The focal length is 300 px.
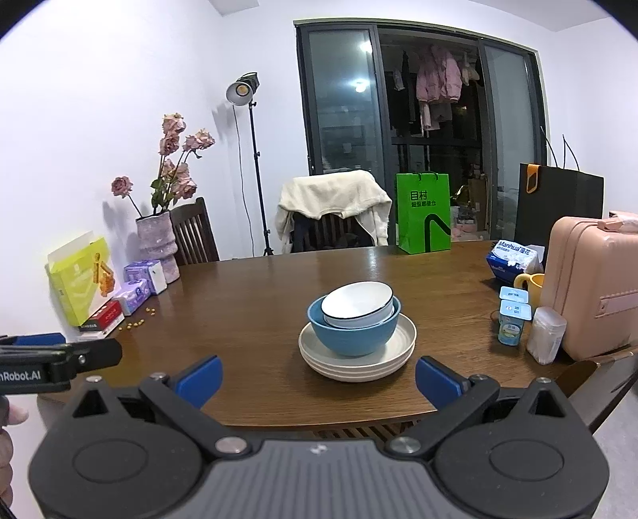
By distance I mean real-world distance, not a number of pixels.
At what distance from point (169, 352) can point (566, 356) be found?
0.807 m

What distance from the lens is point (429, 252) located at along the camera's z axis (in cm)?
99.4

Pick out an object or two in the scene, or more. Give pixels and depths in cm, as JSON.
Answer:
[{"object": "blue bowl", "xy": [353, 333], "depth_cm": 42.7}, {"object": "tilted white dark-rimmed bowl", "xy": [357, 306], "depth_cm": 45.5}]

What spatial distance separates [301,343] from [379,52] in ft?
8.305

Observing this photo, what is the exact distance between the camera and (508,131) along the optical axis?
6.849ft

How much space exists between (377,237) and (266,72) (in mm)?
1565

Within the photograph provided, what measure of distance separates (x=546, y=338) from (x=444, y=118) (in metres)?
3.645

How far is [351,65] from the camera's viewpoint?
1.953 m

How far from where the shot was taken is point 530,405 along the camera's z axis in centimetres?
6.2

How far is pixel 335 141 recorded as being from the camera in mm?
2242

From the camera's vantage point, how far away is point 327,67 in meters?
1.960

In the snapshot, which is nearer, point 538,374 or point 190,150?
point 538,374

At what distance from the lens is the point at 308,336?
0.527 meters

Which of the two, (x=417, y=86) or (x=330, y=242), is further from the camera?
(x=417, y=86)

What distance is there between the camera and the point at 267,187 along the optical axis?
2.118 metres

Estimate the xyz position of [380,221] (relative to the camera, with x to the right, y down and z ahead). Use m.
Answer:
(0.374, -0.410, 1.790)

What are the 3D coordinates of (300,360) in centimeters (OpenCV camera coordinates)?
(-3.5, 12.9, 52.0)
